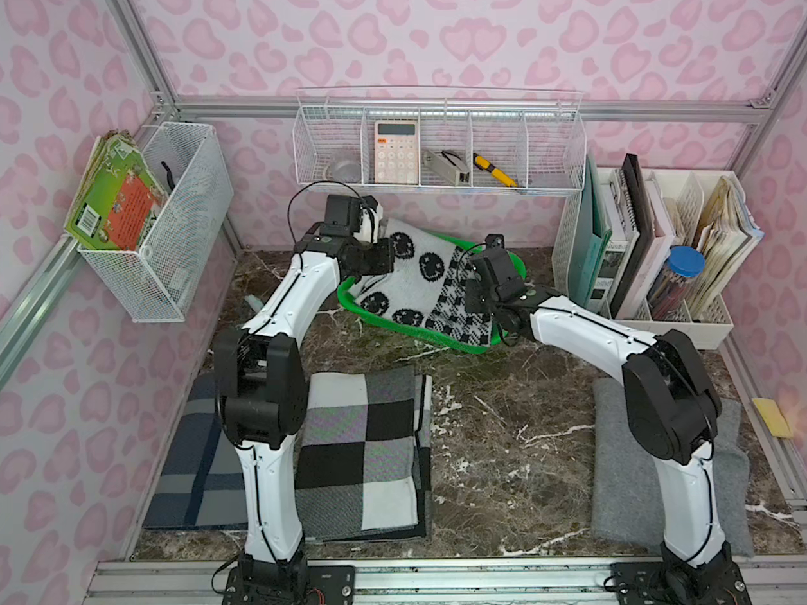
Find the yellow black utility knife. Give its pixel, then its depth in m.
(501, 176), 0.992 m
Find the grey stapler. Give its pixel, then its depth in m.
(457, 172), 0.913 m
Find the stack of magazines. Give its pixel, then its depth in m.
(728, 230), 0.888 m
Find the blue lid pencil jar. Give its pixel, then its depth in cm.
(668, 299), 98.1 cm
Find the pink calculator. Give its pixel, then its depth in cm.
(396, 140), 96.4 cm
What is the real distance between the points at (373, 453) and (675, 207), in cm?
80.0
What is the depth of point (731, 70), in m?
0.934
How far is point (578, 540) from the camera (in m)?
0.798
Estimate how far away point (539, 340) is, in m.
0.709
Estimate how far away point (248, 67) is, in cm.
92.4
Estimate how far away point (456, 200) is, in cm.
117.1
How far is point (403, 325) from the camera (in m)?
0.956
